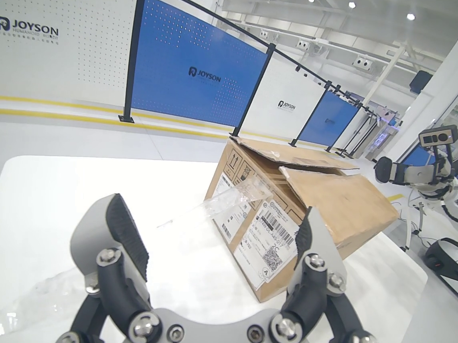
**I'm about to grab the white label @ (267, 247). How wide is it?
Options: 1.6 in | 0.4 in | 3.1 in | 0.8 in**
3.1 in

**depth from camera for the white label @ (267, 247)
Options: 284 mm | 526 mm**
284 mm

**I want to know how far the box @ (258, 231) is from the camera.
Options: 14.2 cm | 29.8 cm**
29.8 cm

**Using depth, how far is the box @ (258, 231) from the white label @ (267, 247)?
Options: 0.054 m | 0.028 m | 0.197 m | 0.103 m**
0.028 m

